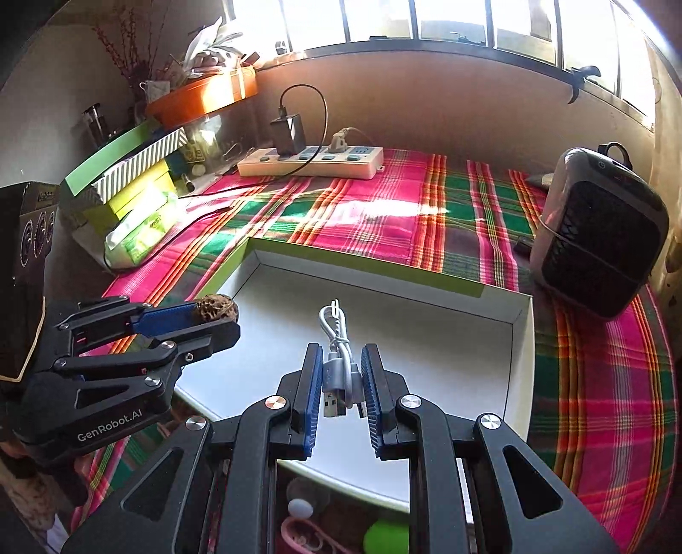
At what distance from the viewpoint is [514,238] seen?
0.239m

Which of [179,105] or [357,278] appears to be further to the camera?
[179,105]

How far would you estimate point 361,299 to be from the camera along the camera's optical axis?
0.209 metres

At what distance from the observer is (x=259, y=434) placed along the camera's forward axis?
0.063m

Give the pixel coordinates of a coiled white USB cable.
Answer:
(339, 362)

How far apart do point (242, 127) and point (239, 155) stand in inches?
2.78

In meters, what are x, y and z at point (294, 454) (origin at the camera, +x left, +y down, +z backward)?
(0.013, 0.049, -0.065)

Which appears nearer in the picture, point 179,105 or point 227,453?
point 227,453

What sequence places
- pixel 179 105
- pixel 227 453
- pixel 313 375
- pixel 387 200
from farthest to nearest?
pixel 179 105 → pixel 387 200 → pixel 313 375 → pixel 227 453

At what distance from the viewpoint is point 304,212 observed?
0.306 meters

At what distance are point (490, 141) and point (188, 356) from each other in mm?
543

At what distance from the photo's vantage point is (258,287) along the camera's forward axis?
0.232 meters

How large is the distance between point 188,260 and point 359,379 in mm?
269

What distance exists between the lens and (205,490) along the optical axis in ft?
0.156

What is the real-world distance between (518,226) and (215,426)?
0.331m

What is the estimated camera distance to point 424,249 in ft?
0.786

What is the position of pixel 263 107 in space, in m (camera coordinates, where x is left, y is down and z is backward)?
(0.182, -0.429, -0.506)

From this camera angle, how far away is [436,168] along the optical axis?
14.21 inches
